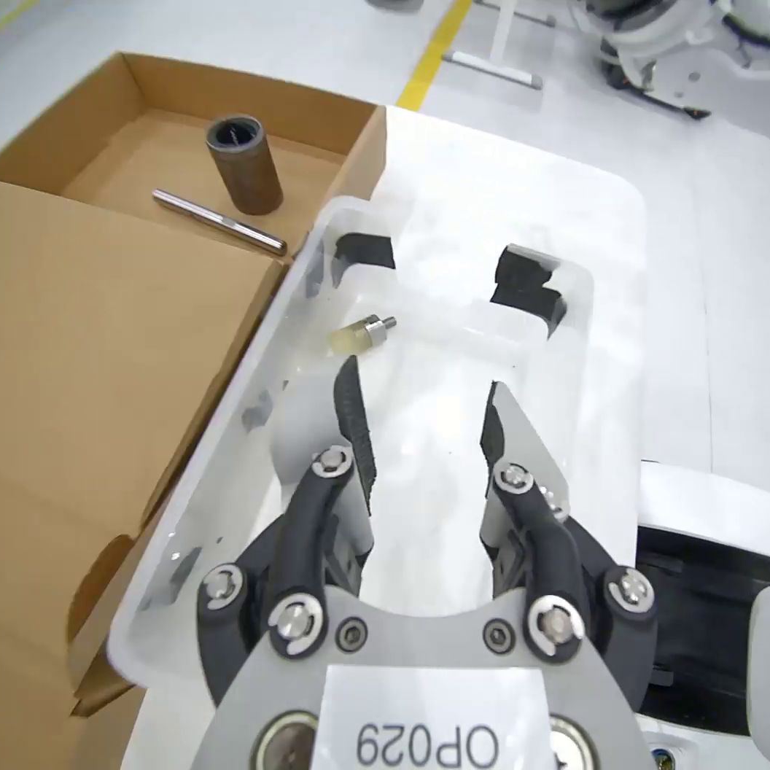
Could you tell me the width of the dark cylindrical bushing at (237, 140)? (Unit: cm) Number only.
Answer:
4.9
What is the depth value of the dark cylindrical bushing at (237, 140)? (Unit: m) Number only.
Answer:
0.312
